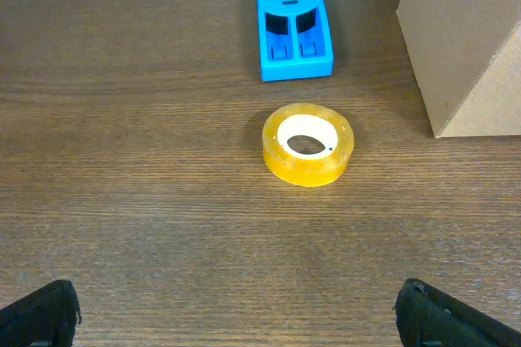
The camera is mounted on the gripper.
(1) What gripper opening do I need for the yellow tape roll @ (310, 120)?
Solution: Approximately 5.5 centimetres.
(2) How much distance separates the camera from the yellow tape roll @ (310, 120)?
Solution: Approximately 21.1 centimetres.
